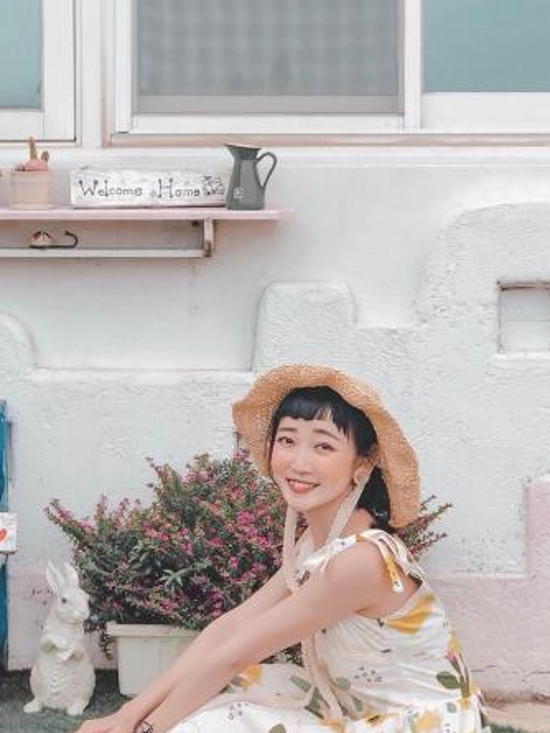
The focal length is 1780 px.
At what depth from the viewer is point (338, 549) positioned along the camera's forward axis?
3.92 m

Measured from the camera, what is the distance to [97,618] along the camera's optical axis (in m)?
5.28

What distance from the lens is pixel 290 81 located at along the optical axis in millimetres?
5715

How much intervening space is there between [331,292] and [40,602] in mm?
1335

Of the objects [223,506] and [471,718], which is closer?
[471,718]

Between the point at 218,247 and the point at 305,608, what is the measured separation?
1.99m

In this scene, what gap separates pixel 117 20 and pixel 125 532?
1660 mm

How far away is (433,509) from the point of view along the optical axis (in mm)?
5535

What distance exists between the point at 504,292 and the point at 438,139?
0.54m

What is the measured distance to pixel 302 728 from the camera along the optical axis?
12.7 feet

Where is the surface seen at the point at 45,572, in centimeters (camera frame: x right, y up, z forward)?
(-72, -64, 557)

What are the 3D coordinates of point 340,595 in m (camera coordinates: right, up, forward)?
(0.14, -0.50, 3.89)

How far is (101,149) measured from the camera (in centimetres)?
572

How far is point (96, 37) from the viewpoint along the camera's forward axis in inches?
224

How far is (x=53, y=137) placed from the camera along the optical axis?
5728mm

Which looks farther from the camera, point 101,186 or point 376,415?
point 101,186

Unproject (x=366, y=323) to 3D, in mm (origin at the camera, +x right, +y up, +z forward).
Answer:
(288, 135, 5599)

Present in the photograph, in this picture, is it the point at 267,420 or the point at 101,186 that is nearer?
the point at 267,420

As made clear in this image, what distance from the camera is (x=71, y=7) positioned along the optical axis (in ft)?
18.7

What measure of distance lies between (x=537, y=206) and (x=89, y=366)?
1.50m

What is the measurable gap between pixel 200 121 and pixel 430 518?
4.89 feet
